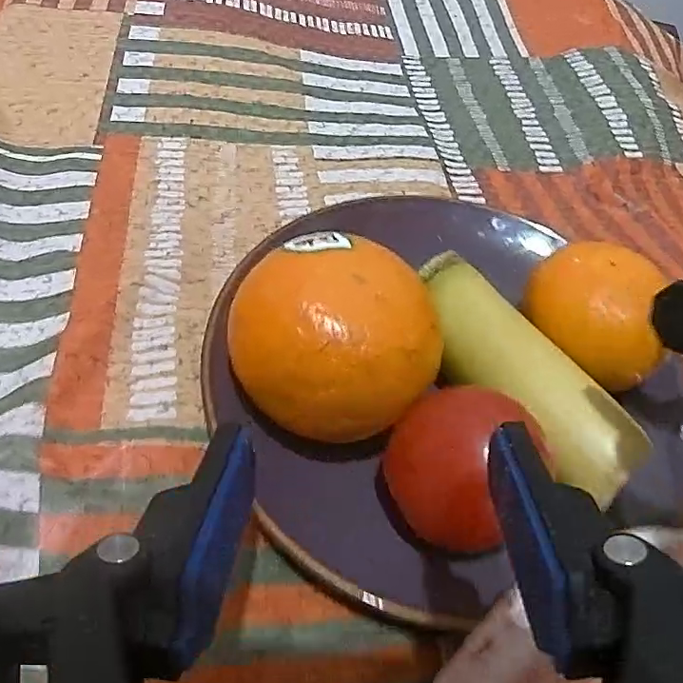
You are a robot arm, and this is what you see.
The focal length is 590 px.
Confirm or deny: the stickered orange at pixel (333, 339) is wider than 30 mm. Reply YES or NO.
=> YES
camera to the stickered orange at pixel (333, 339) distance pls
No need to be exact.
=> 160 mm
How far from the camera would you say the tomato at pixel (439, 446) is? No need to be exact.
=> 150 mm
